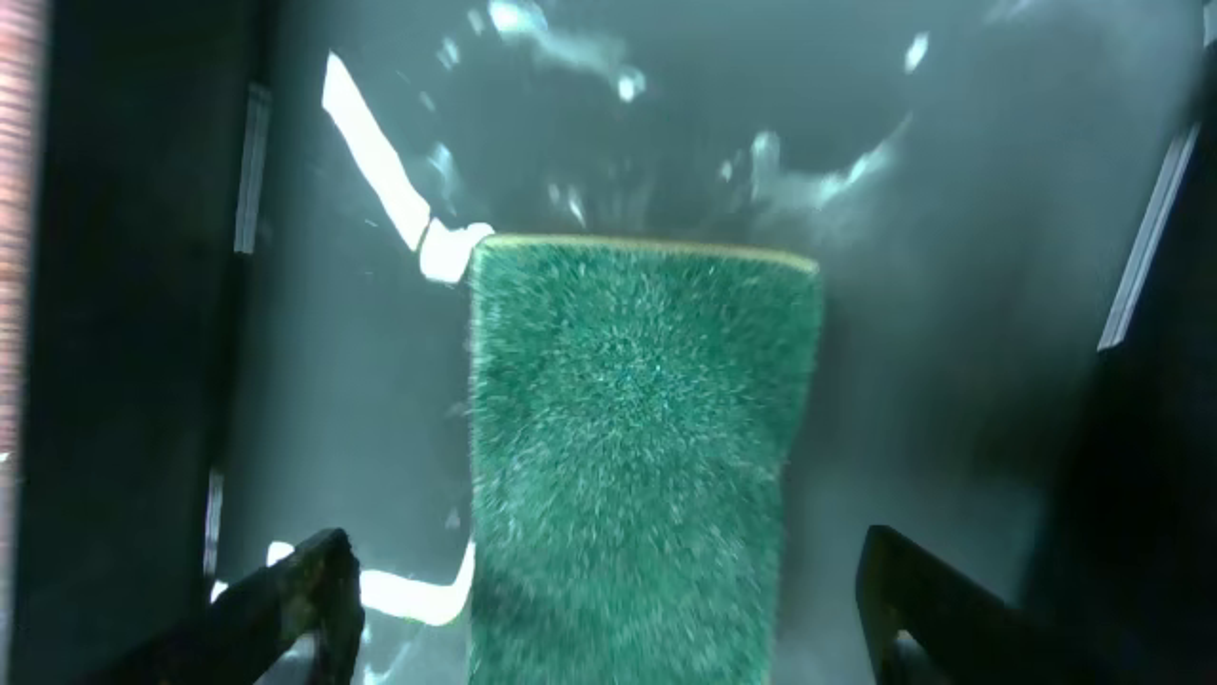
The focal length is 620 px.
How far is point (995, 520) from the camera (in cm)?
12.6
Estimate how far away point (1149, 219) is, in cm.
11.6
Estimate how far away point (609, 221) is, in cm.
12.0
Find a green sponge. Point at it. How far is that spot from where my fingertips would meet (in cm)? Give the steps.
Where the fingertips would meet: at (603, 561), depth: about 9.5 cm
Green sponge: at (643, 339), depth: about 9.5 cm
Ahead = object depth - fingertip depth = 9.5 - 9.5 = 0.0 cm
Right of the fingertips: about 0.6 cm
Down from the fingertips: about -3.4 cm
Straight-line distance = sqrt(ahead^2 + right^2 + down^2) = sqrt(0.0^2 + 0.6^2 + (-3.4)^2) = 3.5 cm
